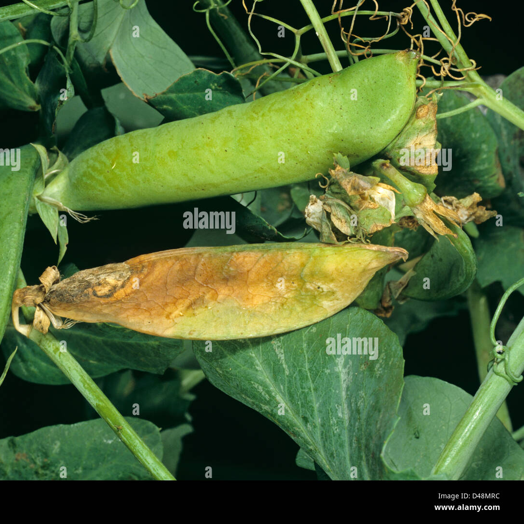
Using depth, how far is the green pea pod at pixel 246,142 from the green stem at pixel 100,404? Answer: Somewhere around 52 mm.
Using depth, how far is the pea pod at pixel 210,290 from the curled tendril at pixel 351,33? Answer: Somewhere around 53 mm.
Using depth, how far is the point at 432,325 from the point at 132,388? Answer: Somewhere around 71 mm.
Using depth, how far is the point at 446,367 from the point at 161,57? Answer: Somewhere around 96 mm.
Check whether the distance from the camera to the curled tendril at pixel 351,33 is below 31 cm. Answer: yes
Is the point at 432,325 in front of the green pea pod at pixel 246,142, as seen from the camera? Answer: no
